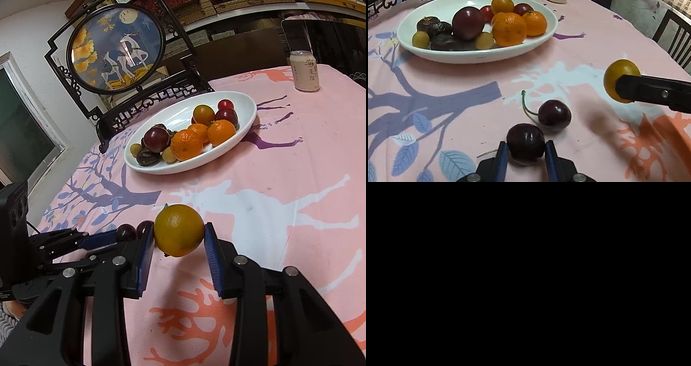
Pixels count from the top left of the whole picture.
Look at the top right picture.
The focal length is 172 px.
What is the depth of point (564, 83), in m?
0.198
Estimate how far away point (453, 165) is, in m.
0.121
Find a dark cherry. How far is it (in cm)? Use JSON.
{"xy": [525, 141], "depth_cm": 11.6}
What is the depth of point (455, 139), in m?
0.135
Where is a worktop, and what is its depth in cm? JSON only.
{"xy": [581, 50], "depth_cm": 25.2}
